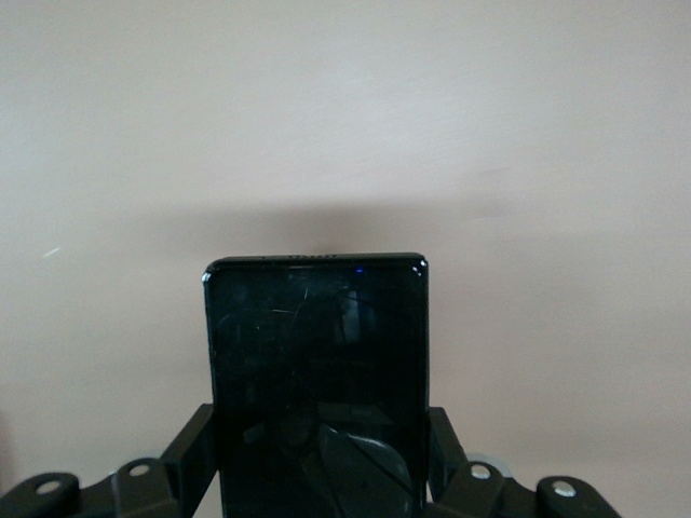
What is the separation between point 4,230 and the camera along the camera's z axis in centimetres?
26.4

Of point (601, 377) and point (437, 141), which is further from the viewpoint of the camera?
point (601, 377)

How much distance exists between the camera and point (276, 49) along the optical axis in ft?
0.780

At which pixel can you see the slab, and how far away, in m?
(315,345), 0.129 m

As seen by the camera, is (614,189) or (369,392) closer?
(369,392)

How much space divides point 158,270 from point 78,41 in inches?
5.48

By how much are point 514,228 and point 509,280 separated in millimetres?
33

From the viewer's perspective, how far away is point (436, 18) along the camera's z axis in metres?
0.233

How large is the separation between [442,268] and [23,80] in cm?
27.4

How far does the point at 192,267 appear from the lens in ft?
0.878

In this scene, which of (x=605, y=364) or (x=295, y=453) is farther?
(x=605, y=364)

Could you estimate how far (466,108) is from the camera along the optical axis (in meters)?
0.244

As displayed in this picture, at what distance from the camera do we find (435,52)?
23.7 cm

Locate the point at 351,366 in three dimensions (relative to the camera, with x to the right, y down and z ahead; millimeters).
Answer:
(1, 32, 129)

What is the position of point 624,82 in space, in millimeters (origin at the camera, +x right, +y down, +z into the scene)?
(160, -105, 240)

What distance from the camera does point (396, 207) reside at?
25.8 cm

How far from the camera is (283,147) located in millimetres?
250

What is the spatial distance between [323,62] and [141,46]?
4.12 inches
